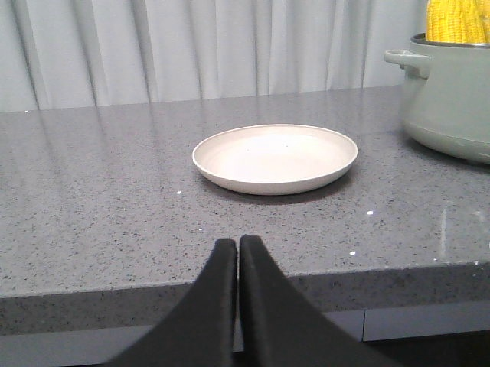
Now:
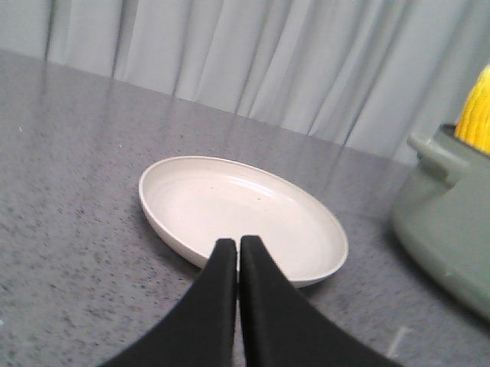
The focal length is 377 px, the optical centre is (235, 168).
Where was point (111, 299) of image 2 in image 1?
[199, 223]
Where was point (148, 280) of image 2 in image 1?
[219, 210]
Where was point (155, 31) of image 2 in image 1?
[169, 53]
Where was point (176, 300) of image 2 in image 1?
[240, 214]
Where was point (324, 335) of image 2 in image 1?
on the gripper
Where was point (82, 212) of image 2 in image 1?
[162, 188]
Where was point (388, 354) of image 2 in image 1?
[403, 207]
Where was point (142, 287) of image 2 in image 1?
[216, 213]
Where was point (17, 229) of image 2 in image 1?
[127, 206]
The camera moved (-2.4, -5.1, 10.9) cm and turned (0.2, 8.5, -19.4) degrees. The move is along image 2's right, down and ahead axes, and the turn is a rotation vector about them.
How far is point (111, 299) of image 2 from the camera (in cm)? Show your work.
Match in image 1: (199, 223)
Lens distortion: small
With the camera's turn undone = (199, 223) rotated by (-0.2, -8.5, 19.4) degrees = (125, 201)
Parallax in y = 201 − 299 = -98 px
Pixels from centre = 201 − 168 = 33 px
Depth = (focal length × move down − pixels from centre × move ahead) / parallax = (377 × (-5.1) − 33 × 10.9) / (-98) = (-1922.7 − 359.7) / (-98) = -2282.4 / (-98) = 23.3 cm
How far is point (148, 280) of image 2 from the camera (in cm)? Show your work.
Match in image 1: (219, 210)
Lens distortion: small
With the camera's turn undone = (219, 210) rotated by (-0.2, -8.5, 19.4) degrees = (150, 195)
Parallax in y = 195 − 280 = -85 px
Pixels from centre = 195 − 168 = 27 px
Depth = (focal length × move down − pixels from centre × move ahead) / parallax = (377 × (-5.1) − 27 × 10.9) / (-85) = (-1922.7 − 294.3) / (-85) = -2217 / (-85) = 26.1 cm
